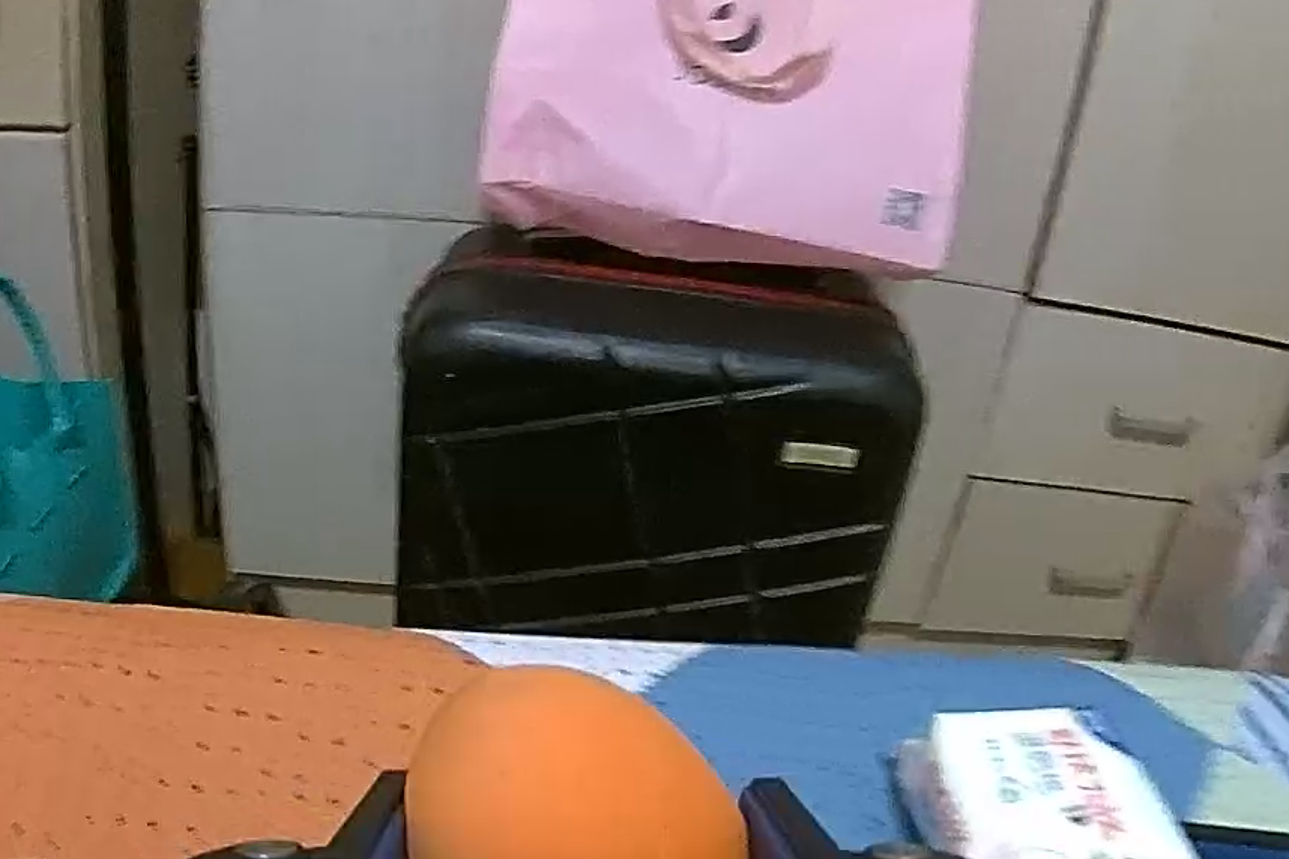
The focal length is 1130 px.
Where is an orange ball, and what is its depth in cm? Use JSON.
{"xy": [576, 814], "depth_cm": 12.9}
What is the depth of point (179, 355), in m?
0.977
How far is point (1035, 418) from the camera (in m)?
0.955
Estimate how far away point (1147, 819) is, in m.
0.176
